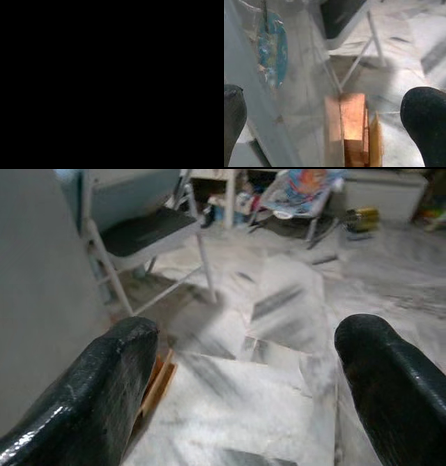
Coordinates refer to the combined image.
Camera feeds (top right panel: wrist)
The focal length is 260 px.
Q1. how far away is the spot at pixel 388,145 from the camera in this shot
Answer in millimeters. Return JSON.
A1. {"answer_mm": 977}

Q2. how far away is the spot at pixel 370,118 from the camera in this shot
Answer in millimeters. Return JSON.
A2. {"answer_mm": 1076}

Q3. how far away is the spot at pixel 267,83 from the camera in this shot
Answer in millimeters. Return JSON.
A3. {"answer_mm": 219}

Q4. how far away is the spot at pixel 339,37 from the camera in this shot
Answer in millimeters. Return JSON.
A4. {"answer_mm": 874}

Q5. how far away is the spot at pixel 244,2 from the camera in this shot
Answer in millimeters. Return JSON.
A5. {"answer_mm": 194}

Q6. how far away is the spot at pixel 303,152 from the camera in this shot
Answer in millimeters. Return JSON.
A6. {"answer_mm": 334}

